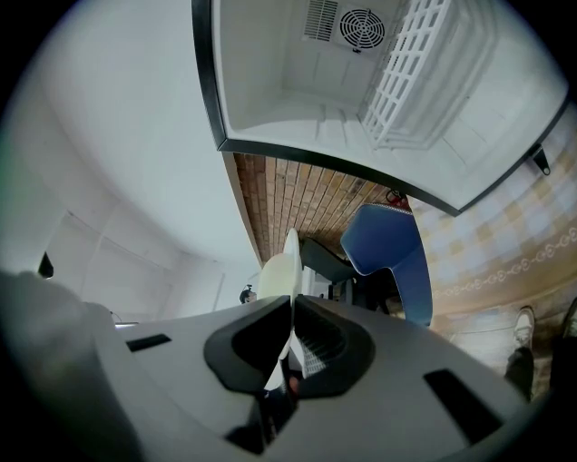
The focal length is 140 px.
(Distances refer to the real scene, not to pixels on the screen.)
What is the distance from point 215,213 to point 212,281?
7.155 feet

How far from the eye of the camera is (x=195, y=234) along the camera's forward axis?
139.8 cm

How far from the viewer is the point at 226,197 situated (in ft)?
2.411

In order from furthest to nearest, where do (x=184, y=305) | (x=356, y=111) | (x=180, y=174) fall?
(x=184, y=305), (x=180, y=174), (x=356, y=111)

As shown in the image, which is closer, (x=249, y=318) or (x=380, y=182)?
(x=249, y=318)

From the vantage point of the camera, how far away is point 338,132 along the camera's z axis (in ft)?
0.543

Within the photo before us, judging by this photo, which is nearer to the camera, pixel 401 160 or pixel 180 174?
pixel 401 160

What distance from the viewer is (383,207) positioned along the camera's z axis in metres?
0.504

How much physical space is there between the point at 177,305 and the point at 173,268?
2.587 ft

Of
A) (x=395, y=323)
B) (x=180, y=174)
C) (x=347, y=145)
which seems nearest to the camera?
(x=395, y=323)

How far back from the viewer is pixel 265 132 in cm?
14.4

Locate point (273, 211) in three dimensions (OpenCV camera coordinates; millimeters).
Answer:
(-113, -150, 1024)

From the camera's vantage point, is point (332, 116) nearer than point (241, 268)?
Yes

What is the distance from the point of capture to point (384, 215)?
52.0 cm

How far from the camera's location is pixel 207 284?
8.020 ft

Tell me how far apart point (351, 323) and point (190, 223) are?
57.26 inches

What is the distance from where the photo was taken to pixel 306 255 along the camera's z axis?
131.0 centimetres

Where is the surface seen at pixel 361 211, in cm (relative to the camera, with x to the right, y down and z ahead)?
(33.0, -8.6, 57.4)

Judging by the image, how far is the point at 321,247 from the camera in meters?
1.115

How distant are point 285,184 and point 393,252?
0.739 meters

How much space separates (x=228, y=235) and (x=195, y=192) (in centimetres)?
60.5

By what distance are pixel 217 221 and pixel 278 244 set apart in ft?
2.589

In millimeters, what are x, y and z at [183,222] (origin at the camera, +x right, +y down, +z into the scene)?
(-1015, -76, 1150)
